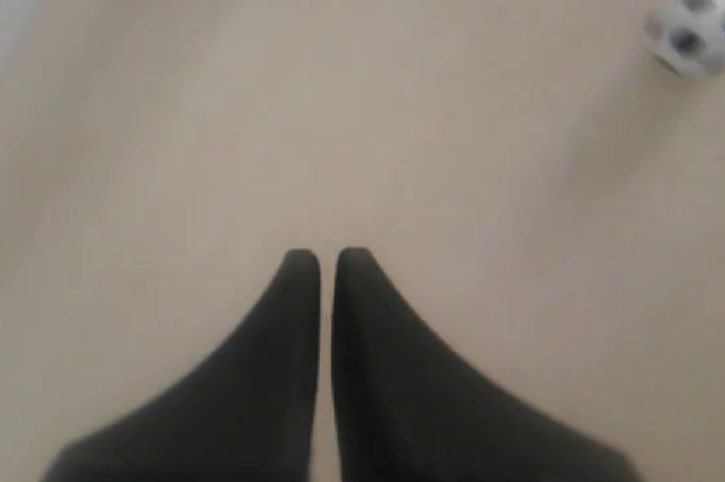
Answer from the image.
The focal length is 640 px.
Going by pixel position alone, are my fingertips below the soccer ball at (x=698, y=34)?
Yes.
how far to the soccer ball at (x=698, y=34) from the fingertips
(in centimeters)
Approximately 20.0 centimeters.
